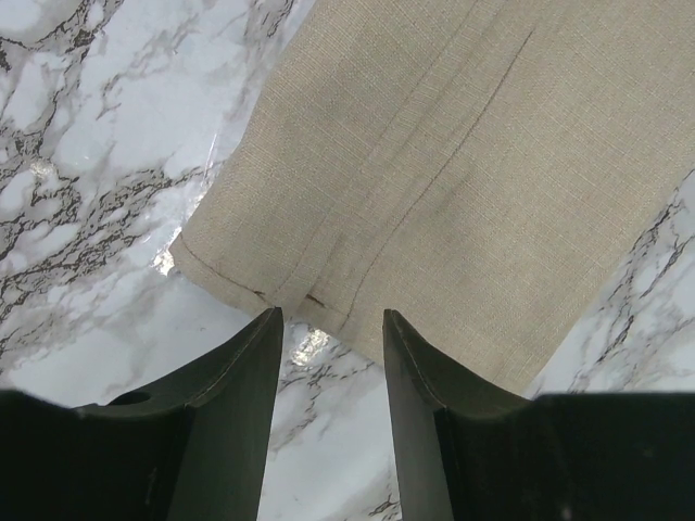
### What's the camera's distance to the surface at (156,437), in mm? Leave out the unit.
51

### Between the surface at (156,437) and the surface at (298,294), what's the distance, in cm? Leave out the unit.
13.2

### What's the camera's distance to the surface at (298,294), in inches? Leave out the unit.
7.2

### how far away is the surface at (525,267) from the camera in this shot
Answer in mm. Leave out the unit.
202

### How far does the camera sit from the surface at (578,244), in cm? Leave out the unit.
19.6

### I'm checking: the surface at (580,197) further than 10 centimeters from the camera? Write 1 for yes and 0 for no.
1

